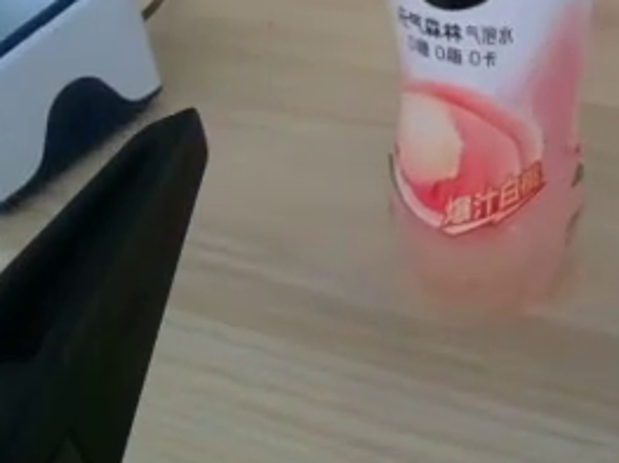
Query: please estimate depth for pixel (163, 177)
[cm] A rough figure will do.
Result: 11
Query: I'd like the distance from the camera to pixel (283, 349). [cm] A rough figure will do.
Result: 27
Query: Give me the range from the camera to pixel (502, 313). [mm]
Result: 262
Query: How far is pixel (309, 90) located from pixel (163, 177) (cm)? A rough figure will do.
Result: 29
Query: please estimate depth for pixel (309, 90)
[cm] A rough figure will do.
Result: 39
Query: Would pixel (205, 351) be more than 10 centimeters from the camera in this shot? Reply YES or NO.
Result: YES
